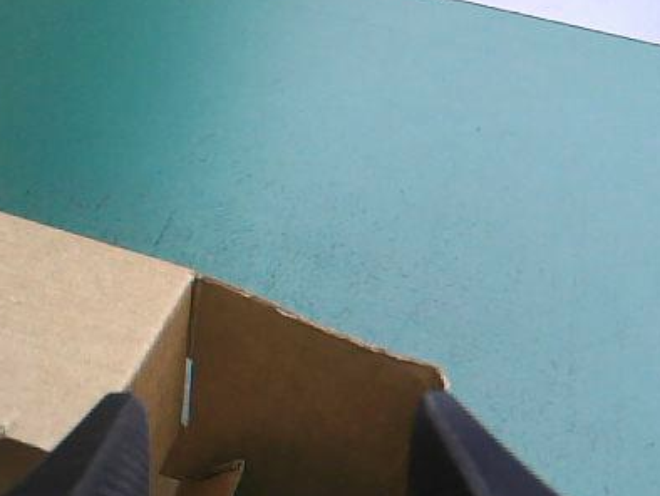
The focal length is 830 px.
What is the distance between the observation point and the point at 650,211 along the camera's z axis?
610 millimetres

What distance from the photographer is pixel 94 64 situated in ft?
2.00

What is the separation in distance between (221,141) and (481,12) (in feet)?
0.87

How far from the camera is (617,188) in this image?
0.62 meters

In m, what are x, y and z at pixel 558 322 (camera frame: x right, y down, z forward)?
(0.146, 0.048, 0.548)

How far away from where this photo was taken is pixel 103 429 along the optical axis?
0.337ft

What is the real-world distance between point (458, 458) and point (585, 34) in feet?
2.20

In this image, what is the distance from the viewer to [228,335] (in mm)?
335

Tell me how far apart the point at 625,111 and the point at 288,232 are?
29.3 centimetres

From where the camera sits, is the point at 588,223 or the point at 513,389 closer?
the point at 513,389

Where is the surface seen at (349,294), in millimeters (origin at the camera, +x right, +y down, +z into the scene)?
(12, 30, 536)

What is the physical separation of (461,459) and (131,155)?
0.50 metres

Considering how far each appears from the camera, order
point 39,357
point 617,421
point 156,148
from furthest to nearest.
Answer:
point 156,148 → point 617,421 → point 39,357

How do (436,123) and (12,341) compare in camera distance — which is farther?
(436,123)

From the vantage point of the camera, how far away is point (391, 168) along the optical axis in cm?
59.7

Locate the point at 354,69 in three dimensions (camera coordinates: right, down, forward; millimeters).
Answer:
(19, -139, 647)

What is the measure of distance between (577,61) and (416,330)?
29.5 cm

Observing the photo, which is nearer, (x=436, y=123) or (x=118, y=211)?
(x=118, y=211)

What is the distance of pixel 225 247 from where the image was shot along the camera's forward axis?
1.774ft

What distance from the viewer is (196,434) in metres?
0.40

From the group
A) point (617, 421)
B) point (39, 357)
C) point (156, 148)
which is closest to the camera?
point (39, 357)

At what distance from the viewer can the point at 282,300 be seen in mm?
525

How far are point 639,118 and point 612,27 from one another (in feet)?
0.36
